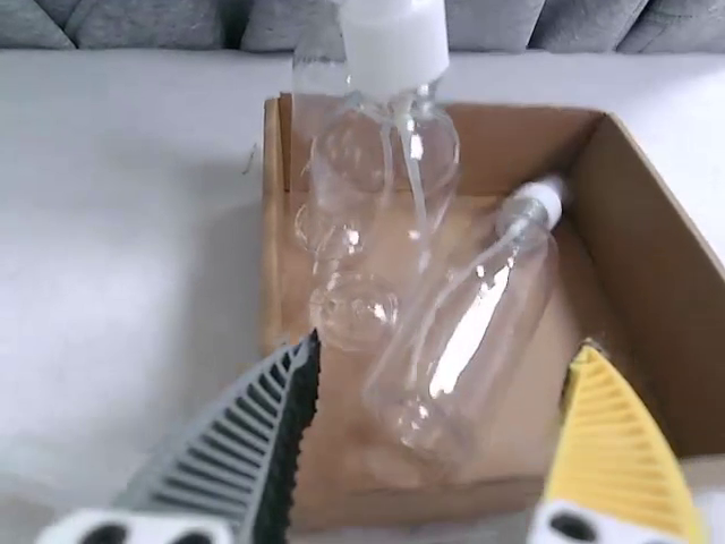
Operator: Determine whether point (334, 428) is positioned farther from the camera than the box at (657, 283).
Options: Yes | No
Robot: No
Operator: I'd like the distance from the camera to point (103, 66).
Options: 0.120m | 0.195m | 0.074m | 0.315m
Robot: 0.315m
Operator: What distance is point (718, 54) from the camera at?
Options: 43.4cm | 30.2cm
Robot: 43.4cm
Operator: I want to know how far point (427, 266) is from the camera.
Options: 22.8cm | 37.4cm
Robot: 22.8cm
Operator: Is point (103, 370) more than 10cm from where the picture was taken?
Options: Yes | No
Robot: Yes
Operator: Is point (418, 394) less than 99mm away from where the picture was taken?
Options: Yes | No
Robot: No
